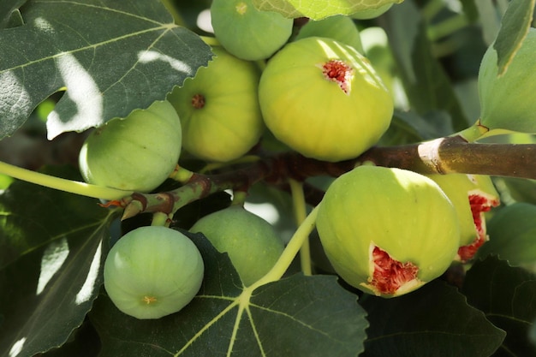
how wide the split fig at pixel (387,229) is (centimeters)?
4.6 centimeters
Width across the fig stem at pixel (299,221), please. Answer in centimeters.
0.3 centimeters
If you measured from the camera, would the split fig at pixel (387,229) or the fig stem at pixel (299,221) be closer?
the split fig
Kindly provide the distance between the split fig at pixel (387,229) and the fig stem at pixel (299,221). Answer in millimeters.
86 millimeters
